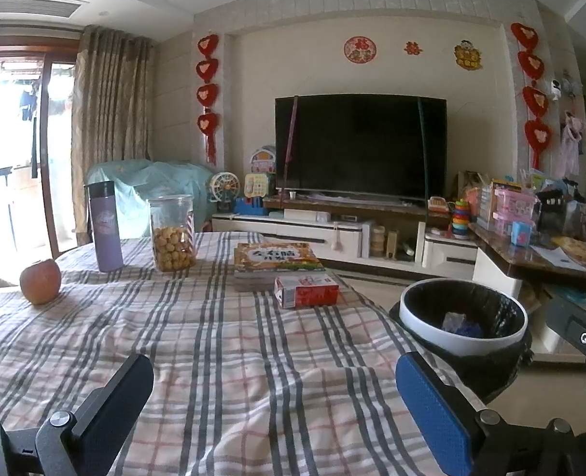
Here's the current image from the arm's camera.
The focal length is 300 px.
Q1. How far off is the surface at (x=378, y=79) from whoever took this picture in cm? A rough figure will do. Answer in JSON.
A1. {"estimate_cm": 192}

Q2. How much distance lies between the surface at (x=394, y=61) and the checked table at (x=222, y=349), point to point in cm? A rough figure will do. Answer in JSON.
A2. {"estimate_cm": 226}

Q3. I'm trying to tell which is farther from the camera, the surface at (x=222, y=453) or the surface at (x=354, y=330). Answer in JSON.
A3. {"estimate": "surface at (x=354, y=330)"}

Q4. how much further is the surface at (x=394, y=61) than the checked table at (x=222, y=349) from the cam
(Unit: cm) A rough figure will do. Answer in JSON.
A4. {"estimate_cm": 152}

Q5. depth of the surface at (x=50, y=330)
(Unit: cm) A rough figure will do. Answer in JSON.
A5. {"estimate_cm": 30}

Q6. How far away from the viewer does the surface at (x=202, y=288) sit in cm? A rough figure will do. Answer in JSON.
A6. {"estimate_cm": 48}

Q7. How far off is the surface at (x=64, y=366) from whoever took this picture in cm? A rough figure will do. Answer in JSON.
A7. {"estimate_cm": 25}

